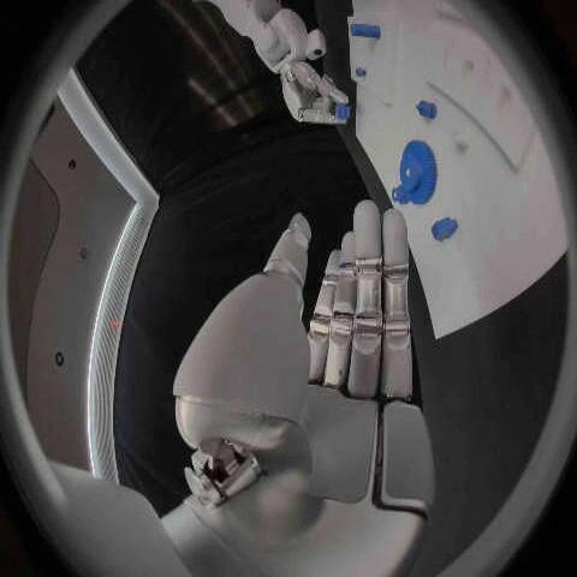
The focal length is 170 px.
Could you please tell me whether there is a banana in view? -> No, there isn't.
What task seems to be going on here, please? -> Handling small blue parts
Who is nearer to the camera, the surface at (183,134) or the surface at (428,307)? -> surface at (428,307)
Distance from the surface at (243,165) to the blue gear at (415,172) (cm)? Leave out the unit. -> 129.6
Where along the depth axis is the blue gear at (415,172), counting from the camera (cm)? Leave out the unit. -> 13.4
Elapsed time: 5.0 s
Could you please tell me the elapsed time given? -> The elapsed time given is 5.0 s.
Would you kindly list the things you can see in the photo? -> I can see two robotic hands, several blue parts including a gear, a white surface, a dark covering and a bright strip on the left.
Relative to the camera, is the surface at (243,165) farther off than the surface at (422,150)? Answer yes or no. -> yes
